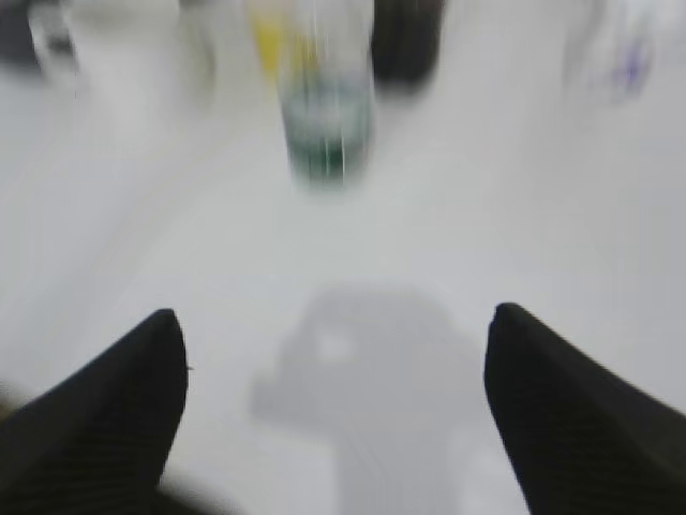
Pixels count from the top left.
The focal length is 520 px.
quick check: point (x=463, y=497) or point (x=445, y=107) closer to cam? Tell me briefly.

That would be point (x=463, y=497).

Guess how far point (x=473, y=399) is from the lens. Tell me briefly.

30.6 cm from the camera.

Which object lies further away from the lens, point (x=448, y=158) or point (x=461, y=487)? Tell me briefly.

Point (x=448, y=158), by depth.

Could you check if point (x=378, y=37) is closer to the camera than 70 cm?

yes

